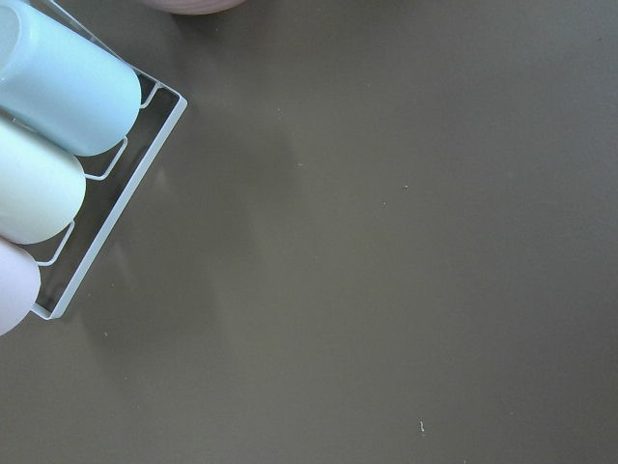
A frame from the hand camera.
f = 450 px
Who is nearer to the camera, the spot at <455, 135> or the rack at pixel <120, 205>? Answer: Closer: the spot at <455, 135>
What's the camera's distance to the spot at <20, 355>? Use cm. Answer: Its depth is about 35.7 cm.
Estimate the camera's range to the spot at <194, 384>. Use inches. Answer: That's 13.2 in.
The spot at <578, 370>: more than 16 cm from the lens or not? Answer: yes
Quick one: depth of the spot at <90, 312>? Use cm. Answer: 35.2 cm, roughly.
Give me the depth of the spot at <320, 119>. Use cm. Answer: Depth: 33.7 cm.
